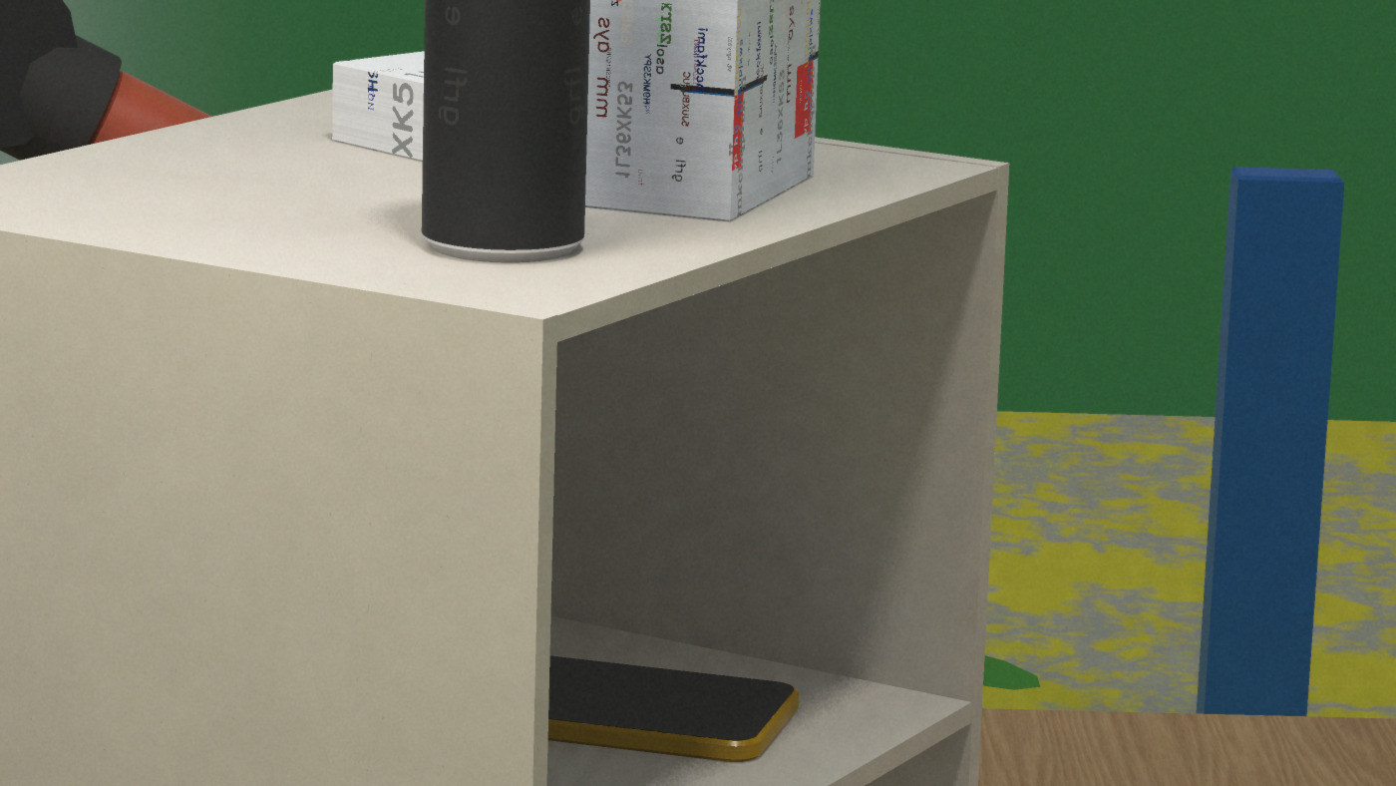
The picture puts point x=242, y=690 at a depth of 4.3ft.
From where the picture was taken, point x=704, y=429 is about 5.2ft away.
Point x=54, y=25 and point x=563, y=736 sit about 1.5ft from each other.
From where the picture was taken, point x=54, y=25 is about 5.8ft away.
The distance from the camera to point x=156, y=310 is 4.3ft.
